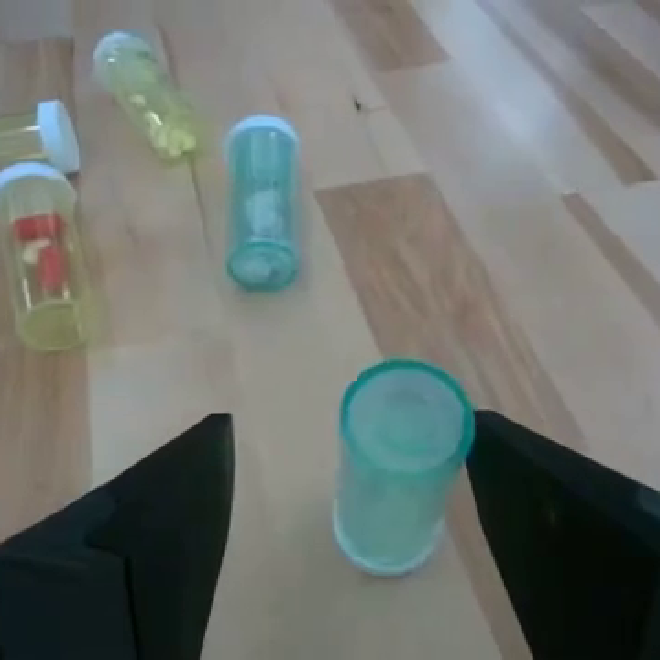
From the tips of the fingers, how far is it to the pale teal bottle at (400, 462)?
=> 1.4cm.
